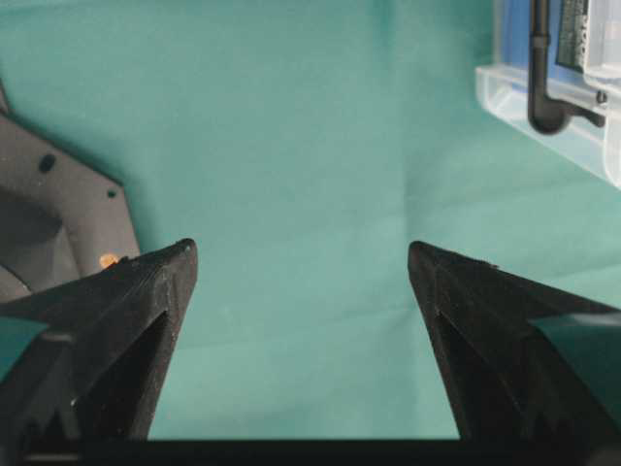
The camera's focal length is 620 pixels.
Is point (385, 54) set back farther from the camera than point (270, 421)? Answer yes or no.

No

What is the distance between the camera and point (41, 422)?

3.4 inches

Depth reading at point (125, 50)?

14.2 inches

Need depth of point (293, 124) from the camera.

15.5 inches

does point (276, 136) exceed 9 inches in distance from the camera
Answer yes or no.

Yes

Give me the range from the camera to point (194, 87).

14.8 inches

